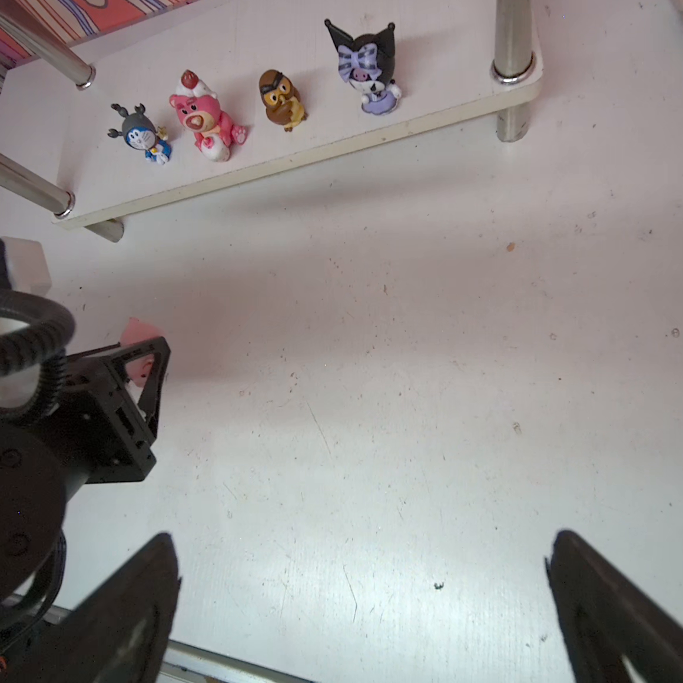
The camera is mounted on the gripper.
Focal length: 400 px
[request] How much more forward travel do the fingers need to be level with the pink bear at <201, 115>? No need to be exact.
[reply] 31 cm
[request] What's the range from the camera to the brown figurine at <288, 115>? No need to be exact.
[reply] 33 cm
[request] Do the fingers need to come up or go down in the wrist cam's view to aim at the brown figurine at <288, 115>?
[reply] Up
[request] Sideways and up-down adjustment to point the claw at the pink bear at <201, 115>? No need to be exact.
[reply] Left 14 cm and up 9 cm
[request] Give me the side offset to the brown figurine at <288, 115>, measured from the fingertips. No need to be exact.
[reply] Left 6 cm
